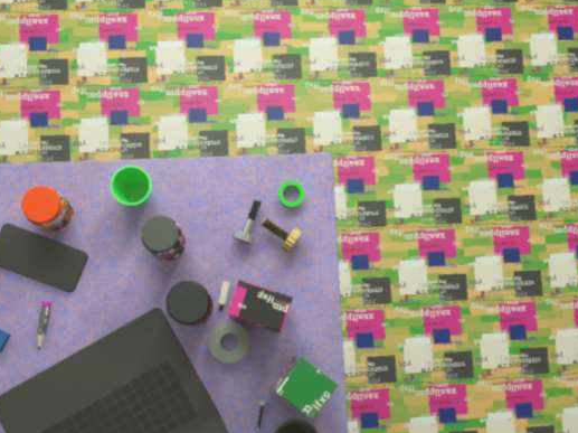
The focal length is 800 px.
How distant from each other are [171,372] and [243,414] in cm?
14.7

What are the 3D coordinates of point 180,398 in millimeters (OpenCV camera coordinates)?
(-190, 319, 1391)

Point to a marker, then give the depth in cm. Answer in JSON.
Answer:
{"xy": [43, 322], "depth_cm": 139.7}

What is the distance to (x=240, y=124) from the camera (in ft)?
7.480

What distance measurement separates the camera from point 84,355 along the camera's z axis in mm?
1396

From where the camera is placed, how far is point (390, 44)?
7.681 feet

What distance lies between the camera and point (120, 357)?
4.587ft

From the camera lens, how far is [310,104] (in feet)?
7.545

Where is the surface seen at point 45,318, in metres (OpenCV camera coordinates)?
(-0.425, 0.178, 1.399)

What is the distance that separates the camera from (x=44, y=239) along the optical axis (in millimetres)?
1428

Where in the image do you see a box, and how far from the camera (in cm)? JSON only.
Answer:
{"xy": [259, 307], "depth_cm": 126.3}

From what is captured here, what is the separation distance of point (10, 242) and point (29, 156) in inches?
34.15

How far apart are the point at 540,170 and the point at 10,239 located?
1.516 metres

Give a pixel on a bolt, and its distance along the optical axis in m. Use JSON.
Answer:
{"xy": [248, 225], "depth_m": 1.432}

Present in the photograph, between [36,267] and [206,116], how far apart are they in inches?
37.78

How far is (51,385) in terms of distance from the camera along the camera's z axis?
1.385 m

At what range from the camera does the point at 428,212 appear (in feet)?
7.442
